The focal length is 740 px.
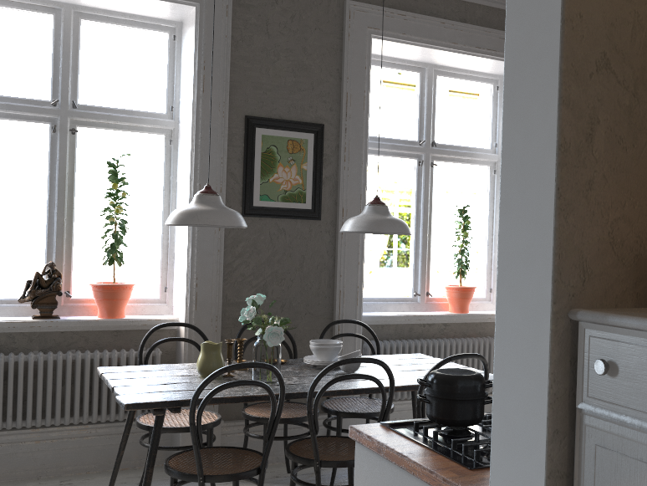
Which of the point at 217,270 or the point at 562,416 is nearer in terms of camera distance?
the point at 562,416

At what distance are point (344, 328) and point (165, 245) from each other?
1259 mm

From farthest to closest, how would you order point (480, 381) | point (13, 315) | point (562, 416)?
point (13, 315) → point (480, 381) → point (562, 416)

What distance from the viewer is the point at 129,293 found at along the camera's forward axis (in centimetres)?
454

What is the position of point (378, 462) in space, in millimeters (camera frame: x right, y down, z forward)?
(152, 610, 2049)

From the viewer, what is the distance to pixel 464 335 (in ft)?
18.0

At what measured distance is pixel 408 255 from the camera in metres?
9.54

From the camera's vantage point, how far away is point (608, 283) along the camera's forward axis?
1367 millimetres

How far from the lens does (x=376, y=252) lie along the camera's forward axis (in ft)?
30.7

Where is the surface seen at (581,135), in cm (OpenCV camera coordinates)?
(48, -20, 134)

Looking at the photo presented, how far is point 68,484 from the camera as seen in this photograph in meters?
4.25

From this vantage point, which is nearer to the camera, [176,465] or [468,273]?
[176,465]

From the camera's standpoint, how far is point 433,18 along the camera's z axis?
16.6 ft

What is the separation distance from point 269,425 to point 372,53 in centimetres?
309

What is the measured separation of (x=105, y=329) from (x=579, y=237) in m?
3.64

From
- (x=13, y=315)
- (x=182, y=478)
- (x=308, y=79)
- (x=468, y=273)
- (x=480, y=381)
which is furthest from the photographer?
(x=468, y=273)

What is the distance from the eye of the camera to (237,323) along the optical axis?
4592mm

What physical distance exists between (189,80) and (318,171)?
0.96m

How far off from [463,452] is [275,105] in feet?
10.4

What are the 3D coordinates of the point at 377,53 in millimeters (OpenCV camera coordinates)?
(386, -1358, 5288)

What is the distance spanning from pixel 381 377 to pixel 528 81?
2.52m

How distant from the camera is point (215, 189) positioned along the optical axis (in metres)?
4.50
